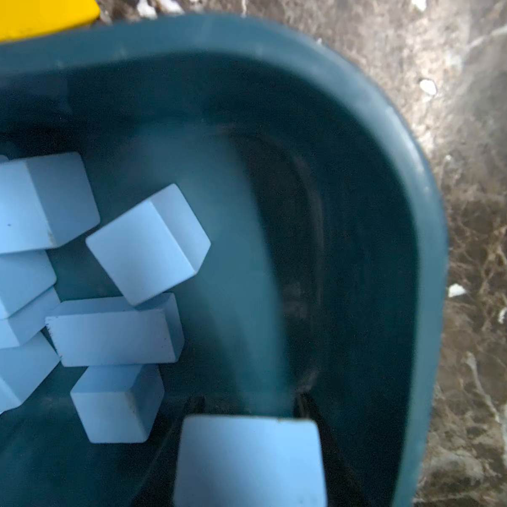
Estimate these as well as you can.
how should u move the fingers to reach the tray near column 423, row 263 (side, height, depth)
(in cm) No need to be exact. Count right and up and forward as positive. (4, 6, -1)
